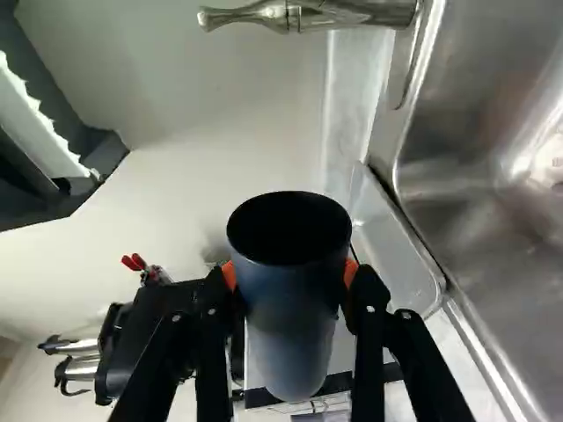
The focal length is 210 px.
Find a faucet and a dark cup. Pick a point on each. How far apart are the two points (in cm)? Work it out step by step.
Faucet: pixel (286, 17), depth ≈ 25.0 cm
Dark cup: pixel (288, 236), depth ≈ 15.9 cm
Offset in the image plane ≈ 25.8 cm
Depth offset = 25.0 - 15.9 = 9.1 cm
Straight-line distance = √(offset in the image plane² + depth offset²) = √(25.8² + 9.1²) = 27.4 cm
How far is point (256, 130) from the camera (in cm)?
46.1
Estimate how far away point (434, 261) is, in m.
0.295
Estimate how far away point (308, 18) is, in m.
0.251
